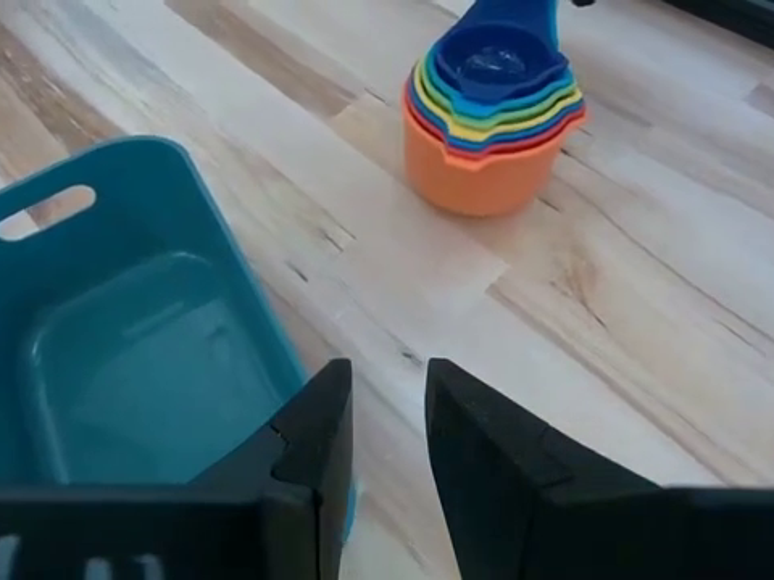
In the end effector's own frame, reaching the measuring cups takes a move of 58 millimeters right, 46 millimeters up and 150 millimeters forward.
